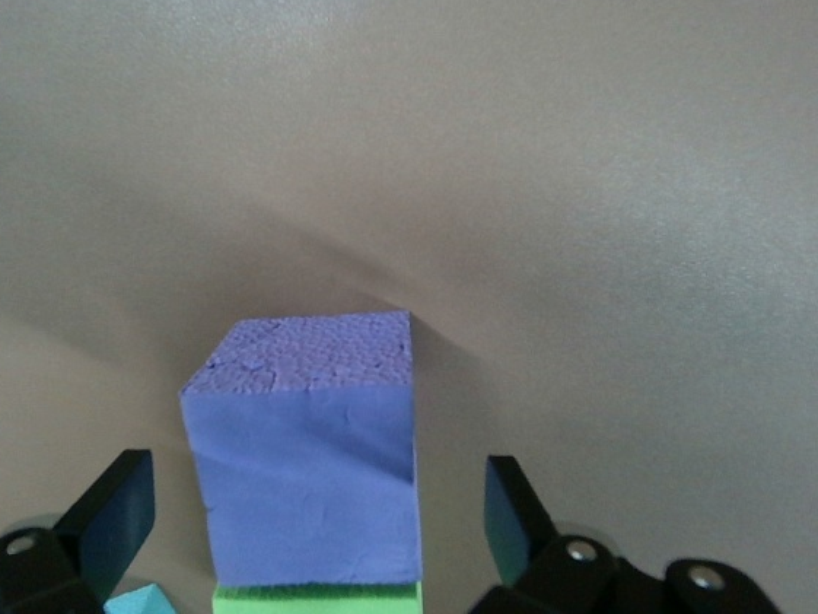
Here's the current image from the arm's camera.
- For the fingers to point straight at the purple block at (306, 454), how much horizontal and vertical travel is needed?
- left 3 mm; up 15 mm
